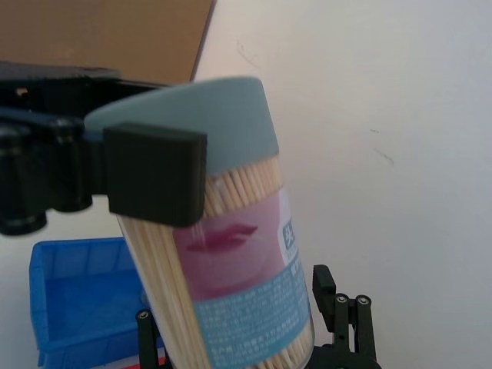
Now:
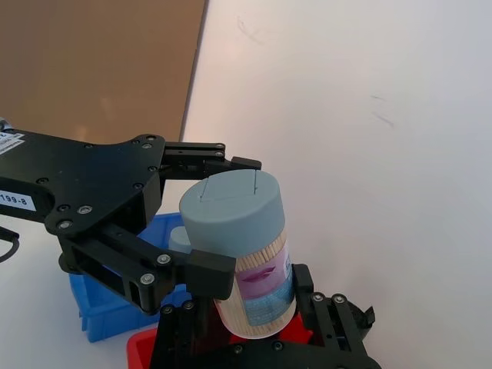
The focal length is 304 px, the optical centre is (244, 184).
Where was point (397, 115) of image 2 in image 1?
[395, 152]
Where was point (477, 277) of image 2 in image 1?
[477, 331]
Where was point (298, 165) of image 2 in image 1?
[290, 194]
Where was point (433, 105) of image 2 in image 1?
[433, 145]
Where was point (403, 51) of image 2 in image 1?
[404, 87]
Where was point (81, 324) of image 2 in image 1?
[37, 359]
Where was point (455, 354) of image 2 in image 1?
out of view
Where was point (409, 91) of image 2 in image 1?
[409, 128]
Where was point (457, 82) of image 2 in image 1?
[459, 124]
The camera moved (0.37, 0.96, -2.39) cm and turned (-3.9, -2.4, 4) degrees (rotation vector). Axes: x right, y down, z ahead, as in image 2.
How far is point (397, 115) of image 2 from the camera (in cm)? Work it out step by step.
In image 1: (395, 152)
Lens distortion: small
Corrected for the turn = (395, 152) rotated by (3.9, 2.4, -4) degrees = (410, 119)
Parallax in x = 410 - 397 = 13 px
Pixels from centre = 410 - 244 = 166 px
Depth = (focal length * move right - pixels from centre * move ahead) / parallax = (304 * 0.37 - 166 * (-2.39)) / 13 = (112.48 - (-396.74)) / 13 = 509.22 / 13 = 39.2 cm
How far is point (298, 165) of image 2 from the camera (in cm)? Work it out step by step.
In image 1: (290, 194)
Lens distortion: small
Corrected for the turn = (290, 194) rotated by (3.9, 2.4, -4) degrees = (303, 170)
Parallax in x = 303 - 298 = 5 px, too small to triangulate
Depth by eye ≈ 54.1 cm
